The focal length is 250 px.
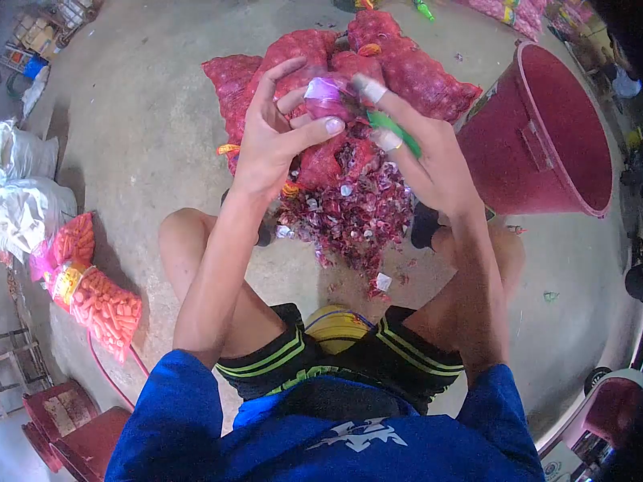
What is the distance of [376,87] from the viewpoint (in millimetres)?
181

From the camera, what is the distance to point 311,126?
20.4cm

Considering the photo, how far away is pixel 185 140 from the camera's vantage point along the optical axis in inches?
32.30

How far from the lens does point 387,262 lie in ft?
2.68

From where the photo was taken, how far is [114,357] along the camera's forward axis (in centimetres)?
69.8

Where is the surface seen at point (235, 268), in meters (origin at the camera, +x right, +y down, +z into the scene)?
(-0.101, 0.033, 0.280)

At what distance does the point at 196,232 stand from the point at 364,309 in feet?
2.08

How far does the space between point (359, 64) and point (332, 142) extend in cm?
29.6

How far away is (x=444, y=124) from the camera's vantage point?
0.21m

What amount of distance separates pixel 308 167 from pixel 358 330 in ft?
1.64

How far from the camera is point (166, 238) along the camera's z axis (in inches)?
12.44

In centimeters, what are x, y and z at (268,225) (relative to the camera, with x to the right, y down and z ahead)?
(-17.6, -5.3, 81.8)

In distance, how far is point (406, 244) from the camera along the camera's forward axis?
2.665 feet

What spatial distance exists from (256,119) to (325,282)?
0.65 m

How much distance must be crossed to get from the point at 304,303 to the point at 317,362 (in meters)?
0.38

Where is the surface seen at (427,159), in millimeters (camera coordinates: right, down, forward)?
(102, -76, 213)

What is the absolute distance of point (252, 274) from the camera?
0.84 metres
